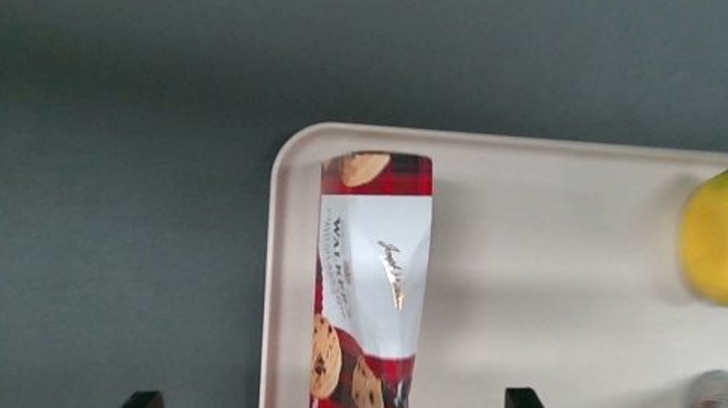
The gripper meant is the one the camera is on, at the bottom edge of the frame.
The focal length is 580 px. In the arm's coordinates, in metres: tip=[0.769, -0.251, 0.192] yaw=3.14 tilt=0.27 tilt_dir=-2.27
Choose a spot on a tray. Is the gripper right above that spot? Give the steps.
Tray: at (557, 294)
Going straight down, the gripper lands at: (297, 307)
Error right in the picture ≈ 0.165 m
Error up in the picture ≈ 0.001 m
Picture right, in the arm's axes = (cos(yaw), sin(yaw)) = (cos(3.14), sin(3.14)) = (-1.000, 0.002)
Picture up, in the arm's axes = (-sin(yaw), cos(yaw)) = (-0.002, -1.000)
Move = error right × picture right + error up × picture up = 0.165 × (-1.000, 0.002) + 0.001 × (-0.002, -1.000) = (-0.165, -0.001) m
Goal = tip + move = (0.769, -0.251) + (-0.165, -0.001) = (0.604, -0.252) m
Distance to move = √((-0.165)² + (-0.001)²) = 0.165 m
Lined up (within 0.02 m)? 0.165 ≥ 0.02, so no
